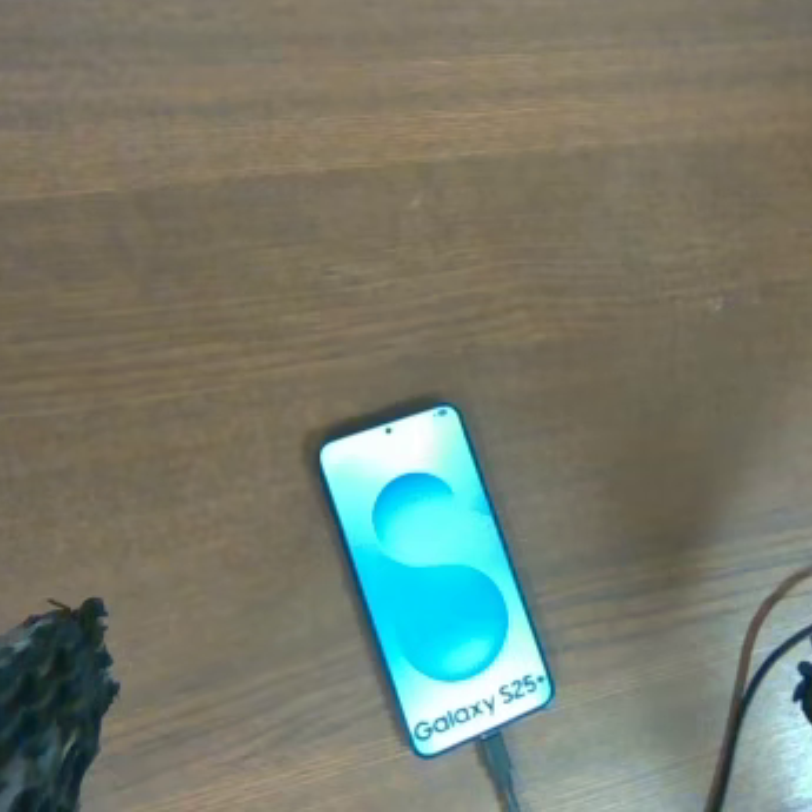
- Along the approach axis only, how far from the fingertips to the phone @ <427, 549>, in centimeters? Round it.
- 23 centimeters in the pointing direction.
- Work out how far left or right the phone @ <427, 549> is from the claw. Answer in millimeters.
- Probably 21 millimeters left.
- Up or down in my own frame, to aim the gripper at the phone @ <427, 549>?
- It's down in the gripper's frame.
